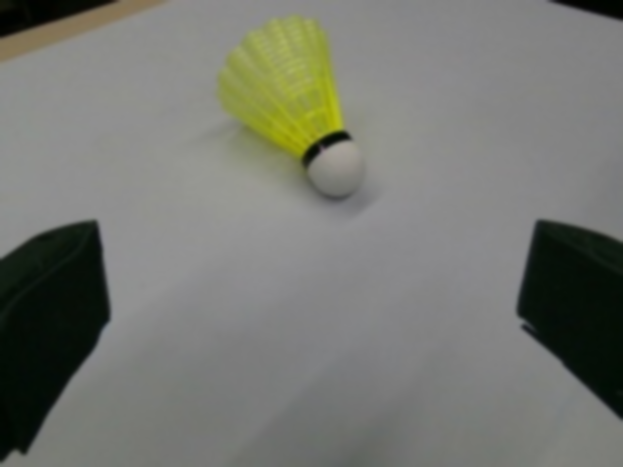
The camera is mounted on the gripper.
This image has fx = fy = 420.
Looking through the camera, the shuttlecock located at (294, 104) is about 19.0cm away.
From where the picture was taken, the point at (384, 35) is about 31.6cm away.
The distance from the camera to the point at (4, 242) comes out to 17.3cm.
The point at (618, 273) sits 5.9cm from the camera.
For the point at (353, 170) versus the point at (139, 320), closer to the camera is the point at (139, 320).
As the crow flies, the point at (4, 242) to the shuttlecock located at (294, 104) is 14.1cm.
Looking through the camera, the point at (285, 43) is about 19.1cm away.
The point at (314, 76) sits 19.3cm from the camera.
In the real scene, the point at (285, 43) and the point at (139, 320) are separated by 13.5cm, point to point.
